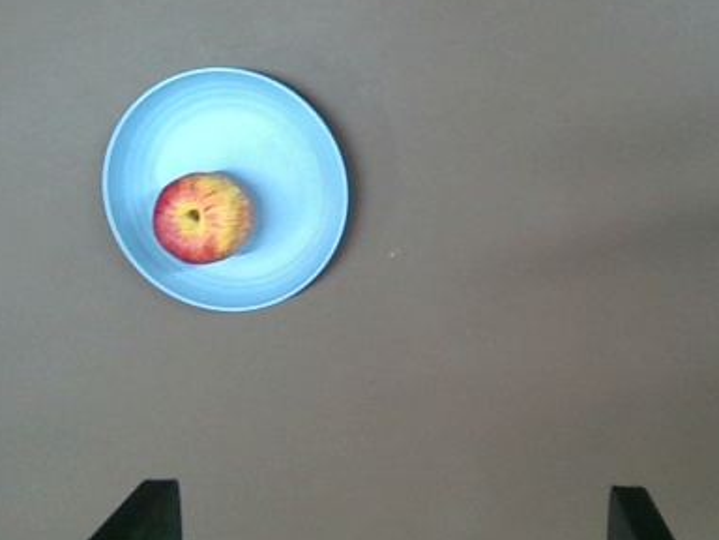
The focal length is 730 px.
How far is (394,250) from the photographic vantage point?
62.5cm

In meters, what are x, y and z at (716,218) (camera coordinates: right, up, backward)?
(0.305, 0.044, -0.589)

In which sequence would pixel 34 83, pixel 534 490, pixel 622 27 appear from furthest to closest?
pixel 534 490
pixel 34 83
pixel 622 27

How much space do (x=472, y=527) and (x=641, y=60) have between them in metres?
0.447

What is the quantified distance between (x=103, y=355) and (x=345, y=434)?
0.742 feet

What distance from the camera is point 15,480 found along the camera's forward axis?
2.345 ft

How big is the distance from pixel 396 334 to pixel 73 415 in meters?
0.304

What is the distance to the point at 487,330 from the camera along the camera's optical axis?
0.634m

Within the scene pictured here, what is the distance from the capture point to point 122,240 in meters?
0.621

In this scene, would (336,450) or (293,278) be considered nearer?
(293,278)

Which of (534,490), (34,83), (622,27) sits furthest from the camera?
(534,490)

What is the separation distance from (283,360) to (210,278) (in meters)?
0.097

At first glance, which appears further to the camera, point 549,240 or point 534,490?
point 534,490

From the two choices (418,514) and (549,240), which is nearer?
(549,240)

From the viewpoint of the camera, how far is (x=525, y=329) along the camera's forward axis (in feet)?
2.066

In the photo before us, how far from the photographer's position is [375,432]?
668 mm

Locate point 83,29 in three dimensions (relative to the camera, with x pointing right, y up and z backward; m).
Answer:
(-0.221, 0.195, -0.608)

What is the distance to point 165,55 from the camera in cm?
60.6

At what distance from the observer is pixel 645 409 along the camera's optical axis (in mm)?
636

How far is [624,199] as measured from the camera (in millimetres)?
594

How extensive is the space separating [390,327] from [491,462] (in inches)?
6.27

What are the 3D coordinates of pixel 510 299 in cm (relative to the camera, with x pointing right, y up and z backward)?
(13.2, -2.5, -62.5)

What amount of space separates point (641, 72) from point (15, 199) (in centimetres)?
53.6
